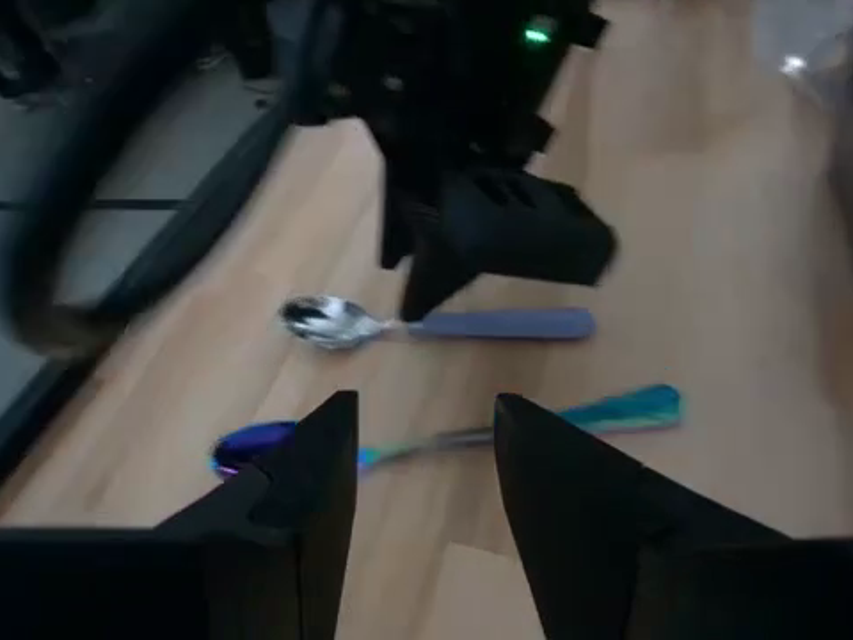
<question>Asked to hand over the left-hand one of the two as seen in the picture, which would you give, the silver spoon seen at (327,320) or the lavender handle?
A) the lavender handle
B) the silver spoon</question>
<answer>B</answer>
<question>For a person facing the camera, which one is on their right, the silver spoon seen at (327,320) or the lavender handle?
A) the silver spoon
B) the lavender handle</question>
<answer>A</answer>
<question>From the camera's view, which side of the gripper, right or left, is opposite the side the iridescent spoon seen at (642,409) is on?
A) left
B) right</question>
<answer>A</answer>
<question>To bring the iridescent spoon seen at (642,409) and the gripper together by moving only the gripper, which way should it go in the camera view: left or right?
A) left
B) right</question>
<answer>B</answer>
